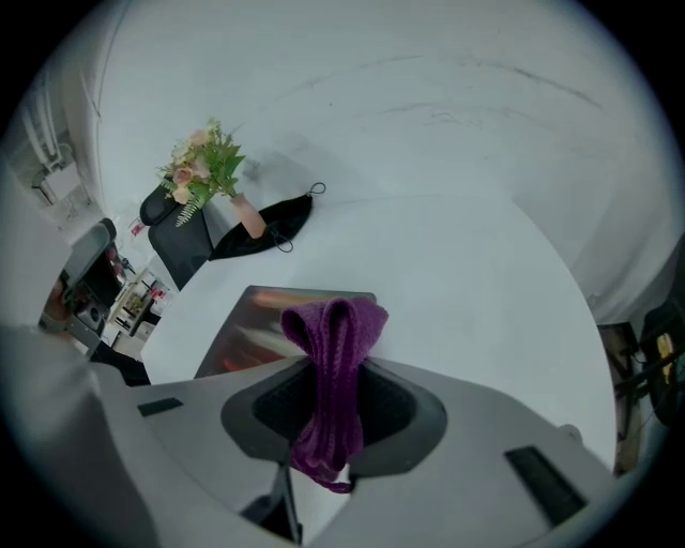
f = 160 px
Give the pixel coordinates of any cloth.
(333, 354)

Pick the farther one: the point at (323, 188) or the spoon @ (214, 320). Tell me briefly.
The camera can't see the spoon from here.

